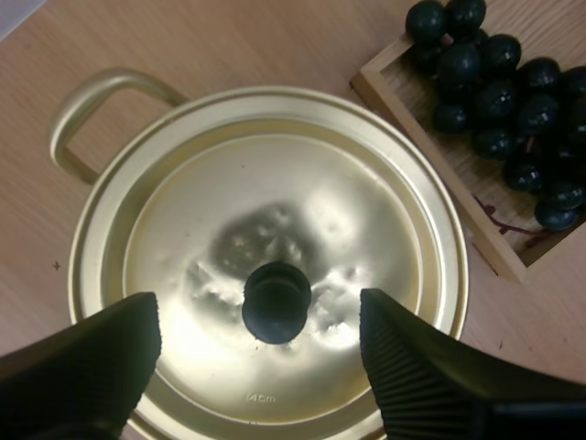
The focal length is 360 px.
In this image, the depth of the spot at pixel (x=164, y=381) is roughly 15.9cm.
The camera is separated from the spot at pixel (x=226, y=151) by 15.1cm.
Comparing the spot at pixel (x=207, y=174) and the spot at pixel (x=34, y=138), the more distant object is the spot at pixel (x=34, y=138).
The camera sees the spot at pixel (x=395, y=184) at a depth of 15.6cm.
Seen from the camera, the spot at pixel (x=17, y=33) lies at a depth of 20.5cm.
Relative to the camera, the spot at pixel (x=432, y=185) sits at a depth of 15.4cm.
